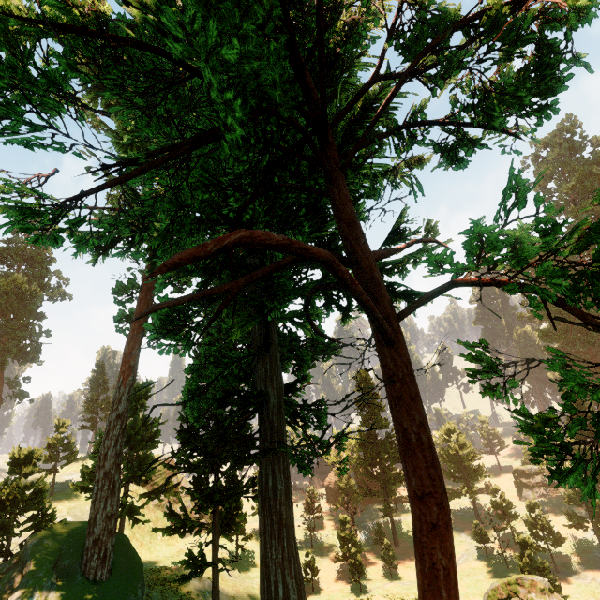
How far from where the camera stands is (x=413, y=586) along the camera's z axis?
3092 centimetres

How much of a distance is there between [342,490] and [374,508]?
10773 mm

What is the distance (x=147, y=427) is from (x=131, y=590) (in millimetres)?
14282

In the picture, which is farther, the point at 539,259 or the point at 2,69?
the point at 539,259

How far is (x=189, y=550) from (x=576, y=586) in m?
34.9

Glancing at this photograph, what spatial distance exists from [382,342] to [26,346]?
64.4 metres

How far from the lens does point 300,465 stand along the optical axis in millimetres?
17234

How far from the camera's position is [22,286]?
1679 inches

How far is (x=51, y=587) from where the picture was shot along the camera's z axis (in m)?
16.2

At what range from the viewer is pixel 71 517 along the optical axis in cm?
3378

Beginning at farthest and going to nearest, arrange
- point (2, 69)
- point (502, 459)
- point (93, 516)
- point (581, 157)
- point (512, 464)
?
point (502, 459), point (512, 464), point (581, 157), point (93, 516), point (2, 69)

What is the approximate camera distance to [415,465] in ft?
12.1

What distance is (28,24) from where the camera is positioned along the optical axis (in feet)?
8.89

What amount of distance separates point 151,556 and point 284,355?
109 feet

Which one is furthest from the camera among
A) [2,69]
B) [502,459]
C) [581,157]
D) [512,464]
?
[502,459]

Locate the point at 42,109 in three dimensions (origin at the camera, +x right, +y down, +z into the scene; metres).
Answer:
(-6.03, -4.47, 7.03)

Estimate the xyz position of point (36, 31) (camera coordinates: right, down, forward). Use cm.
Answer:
(-246, -251, 280)

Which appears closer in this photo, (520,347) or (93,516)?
(93,516)

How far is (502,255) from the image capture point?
271cm

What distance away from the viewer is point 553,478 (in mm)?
3590

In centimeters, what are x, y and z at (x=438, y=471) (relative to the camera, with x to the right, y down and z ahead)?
(170, 210, 369)

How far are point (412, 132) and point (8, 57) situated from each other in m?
6.19
